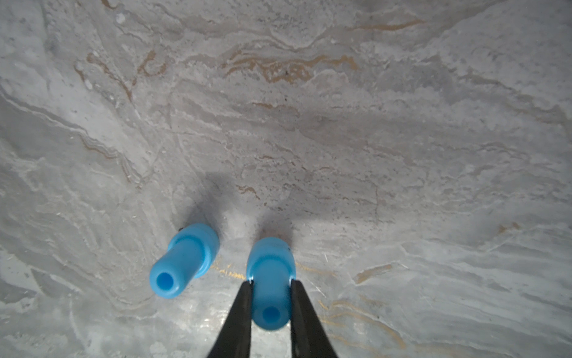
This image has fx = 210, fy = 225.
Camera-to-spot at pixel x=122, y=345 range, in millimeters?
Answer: approximately 136 millimeters
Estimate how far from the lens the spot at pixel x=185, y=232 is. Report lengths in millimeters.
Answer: approximately 113 millimeters
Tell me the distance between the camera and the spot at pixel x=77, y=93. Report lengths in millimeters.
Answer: approximately 119 millimeters
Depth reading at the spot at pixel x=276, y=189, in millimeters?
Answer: approximately 125 millimeters
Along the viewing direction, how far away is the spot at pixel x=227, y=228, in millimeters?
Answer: approximately 128 millimeters
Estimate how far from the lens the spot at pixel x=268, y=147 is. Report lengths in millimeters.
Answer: approximately 123 millimeters
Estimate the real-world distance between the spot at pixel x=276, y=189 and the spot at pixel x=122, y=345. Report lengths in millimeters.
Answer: approximately 145 millimeters
